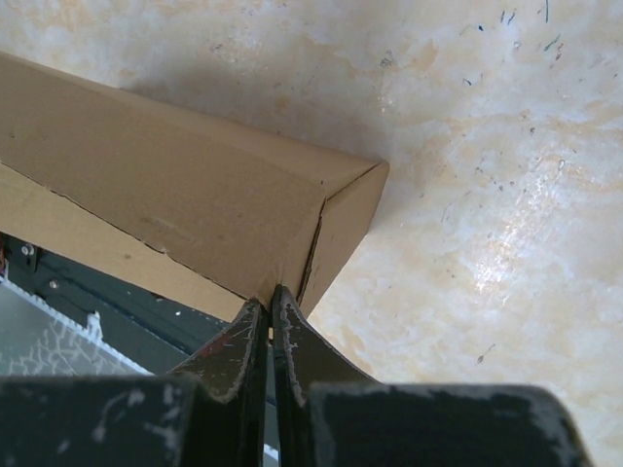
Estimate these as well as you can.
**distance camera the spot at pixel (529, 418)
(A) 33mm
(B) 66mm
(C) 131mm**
(A) 33mm

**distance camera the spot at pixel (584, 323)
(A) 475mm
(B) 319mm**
(B) 319mm

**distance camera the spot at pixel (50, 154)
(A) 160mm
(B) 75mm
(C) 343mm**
(A) 160mm

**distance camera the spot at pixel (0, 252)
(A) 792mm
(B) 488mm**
(B) 488mm

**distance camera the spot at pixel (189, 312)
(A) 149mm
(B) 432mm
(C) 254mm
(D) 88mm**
(B) 432mm

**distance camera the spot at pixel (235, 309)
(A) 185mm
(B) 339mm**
(A) 185mm

